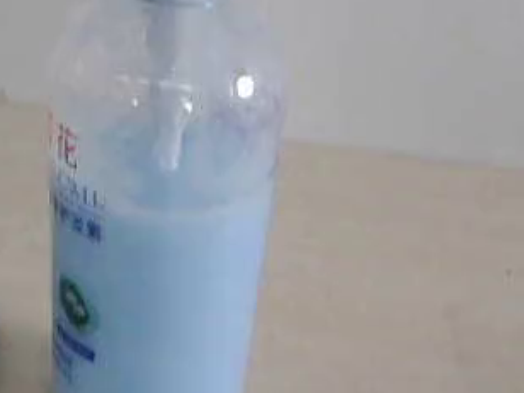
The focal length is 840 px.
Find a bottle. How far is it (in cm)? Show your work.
Position in the image: (167, 75)
Edges: (51, 201), (271, 201)
Size in the image = 271 − 51 = 220 px
True size ≈ 7.6 cm
Distance from the camera = focal length × true size / size in the image = 840 × 7.6 / 220 = 29.0 cm
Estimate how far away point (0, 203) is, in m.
0.540
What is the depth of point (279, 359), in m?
0.432
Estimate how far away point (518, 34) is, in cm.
58.3
